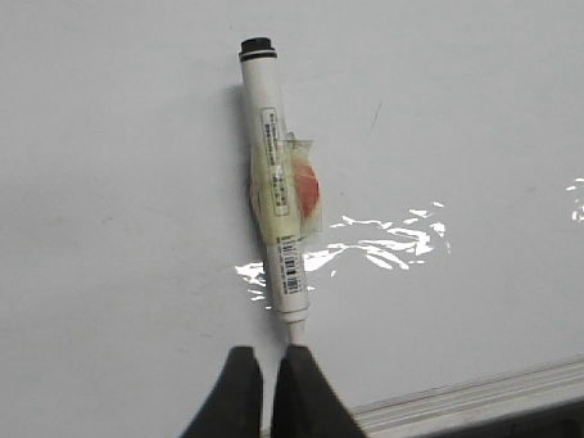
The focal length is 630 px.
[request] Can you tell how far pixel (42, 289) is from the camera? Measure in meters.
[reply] Roughly 0.265 meters
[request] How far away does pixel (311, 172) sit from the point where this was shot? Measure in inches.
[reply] Roughly 10.7 inches
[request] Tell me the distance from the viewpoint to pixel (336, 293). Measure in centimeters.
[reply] Roughly 28.4 centimeters
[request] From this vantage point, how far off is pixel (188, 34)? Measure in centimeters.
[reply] Roughly 27.4 centimeters
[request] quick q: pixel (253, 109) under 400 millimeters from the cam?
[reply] Yes
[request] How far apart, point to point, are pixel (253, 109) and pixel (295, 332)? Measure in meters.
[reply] Roughly 0.093 meters
